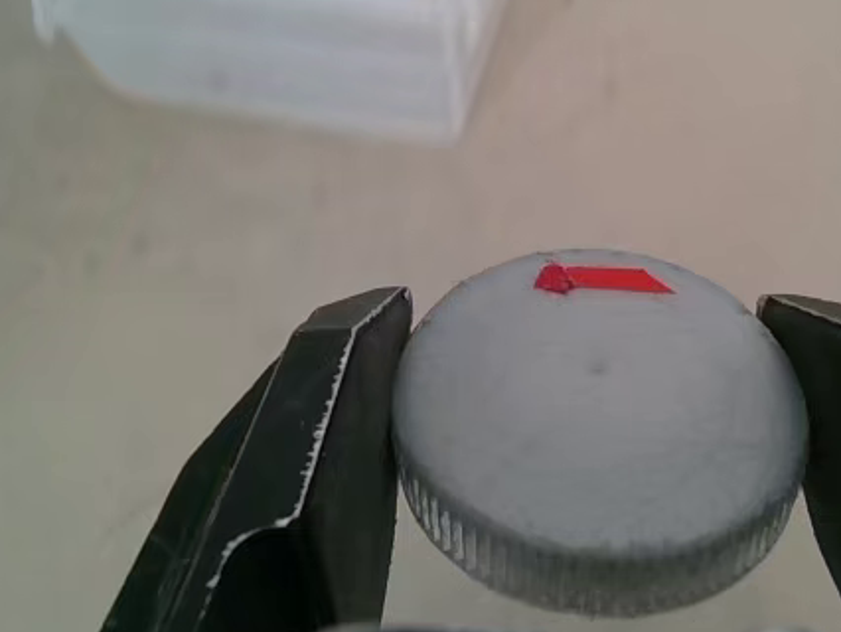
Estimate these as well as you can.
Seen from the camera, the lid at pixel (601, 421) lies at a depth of eight centimetres.
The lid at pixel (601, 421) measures four centimetres across.
